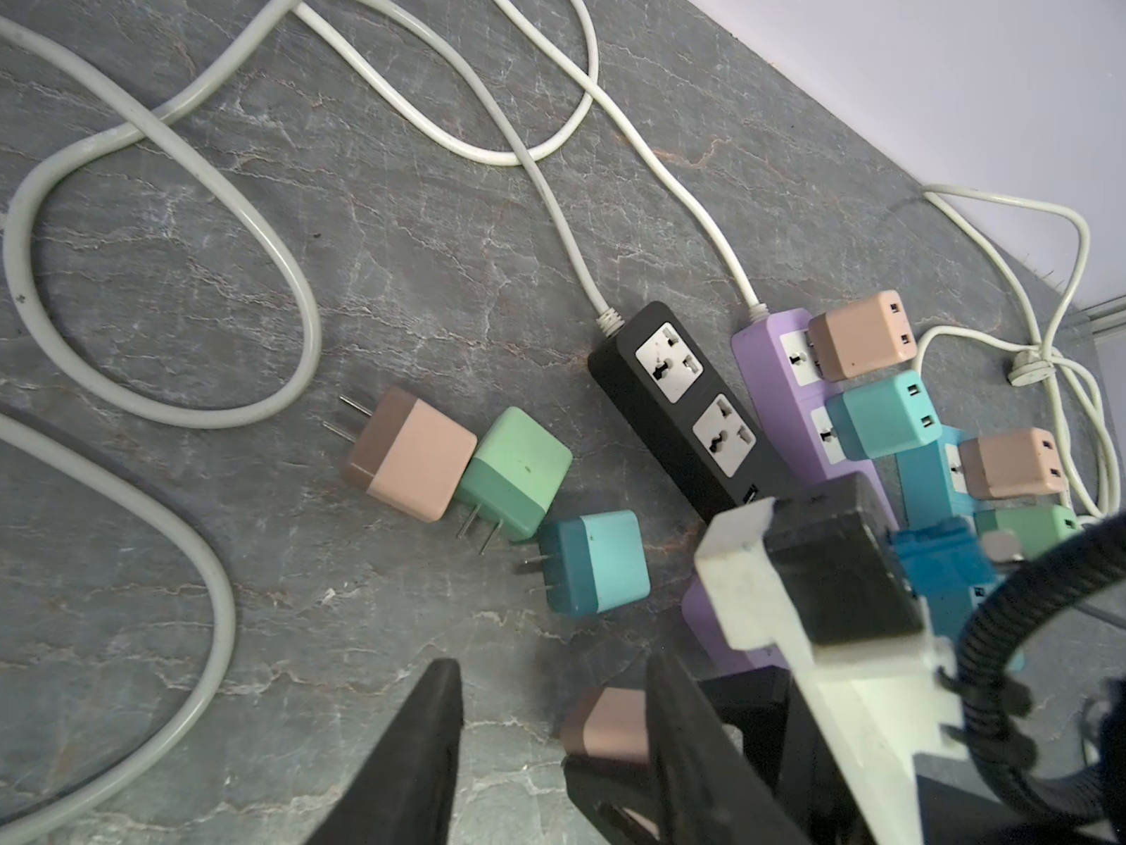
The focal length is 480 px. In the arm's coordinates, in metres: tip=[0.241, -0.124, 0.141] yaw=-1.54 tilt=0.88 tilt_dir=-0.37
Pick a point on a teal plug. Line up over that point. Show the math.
Teal plug: pixel (885, 417)
Spot straight below the gripper: (413, 633)
Error right in the picture ≈ 0.250 m
Error up in the picture ≈ 0.103 m
Picture right, in the arm's axes = (cos(yaw), sin(yaw)) = (cos(-1.54), sin(-1.54)) = (0.031, -1.000)
Picture up, in the arm's axes = (-sin(yaw), cos(yaw)) = (1.000, 0.031)
Move = error right × picture right + error up × picture up = 0.250 × (0.031, -1.000) + 0.103 × (1.000, 0.031) = (0.111, -0.247) m
Goal = tip + move = (0.241, -0.124) + (0.111, -0.247) = (0.352, -0.371) m
Length of the move = √(0.111² + (-0.247)²) = 0.271 m
Lined up already (within 0.02 m)? 0.271 ≥ 0.02, so no
